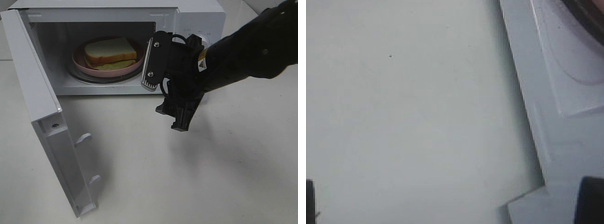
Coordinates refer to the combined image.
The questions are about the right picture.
Input: Which of these two is further from the camera: the spot at (393, 213), the spot at (468, 0)?
Output: the spot at (468, 0)
Input: Verify: the spot at (312, 150) has smaller depth from the camera than the spot at (538, 129). Return a boolean.
Output: true
Input: Need depth of the spot at (348, 16) from the camera. (Unit: cm)
Output: about 26.7 cm
Input: Distance from camera to the spot at (439, 214): does it exceed 70 cm? Return a boolean.
Output: false
Input: Estimate the distance that separates the spot at (439, 214) and the spot at (538, 129). (Unit: cm)
Output: about 8.1 cm
